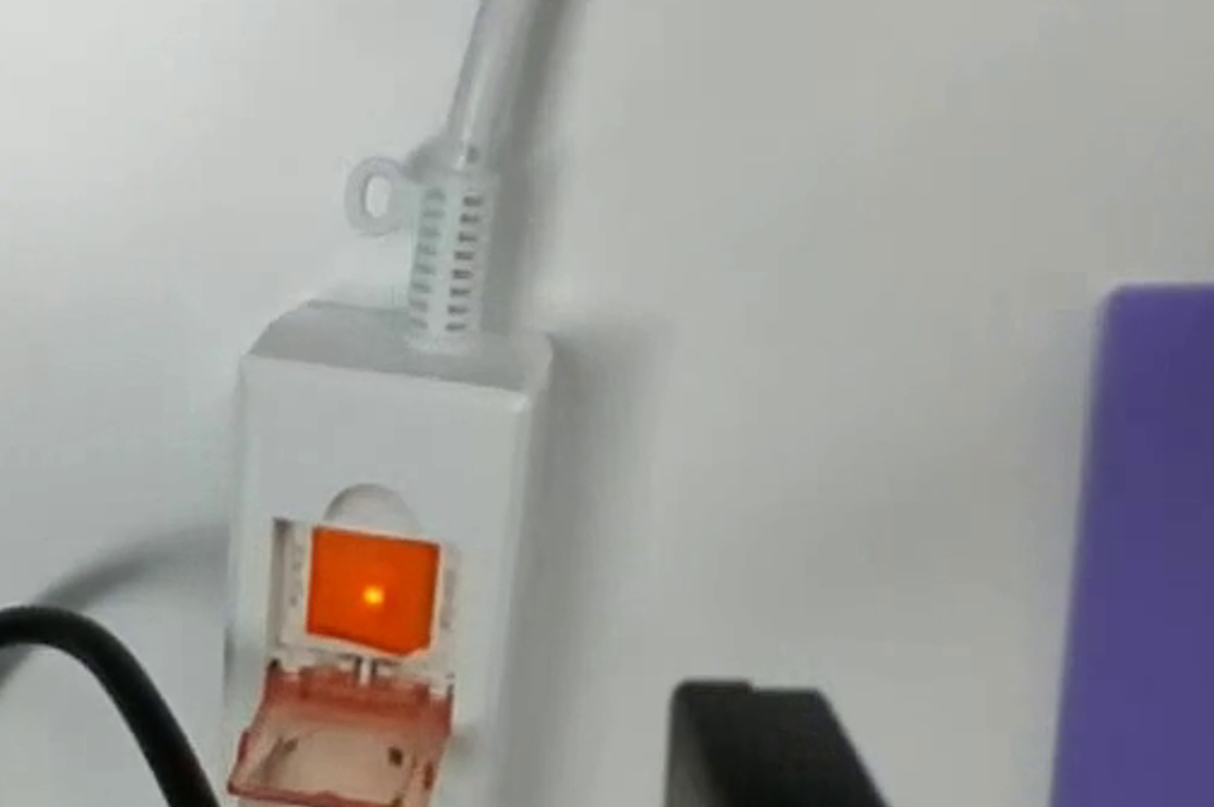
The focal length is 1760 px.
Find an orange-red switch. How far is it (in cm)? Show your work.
Position in the image: (373, 592)
Edge pixels: (305, 581), (436, 603)
Apparent size = √((436 - 305)² + (603 - 581)²) = 133 px
True size ≈ 2.2 cm
Distance from the camera = focal length × true size / apparent size = 1760 × 2.2 / 133 = 29.1 cm
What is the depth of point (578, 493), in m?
0.322
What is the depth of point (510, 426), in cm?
27.6
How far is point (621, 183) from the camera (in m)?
0.300
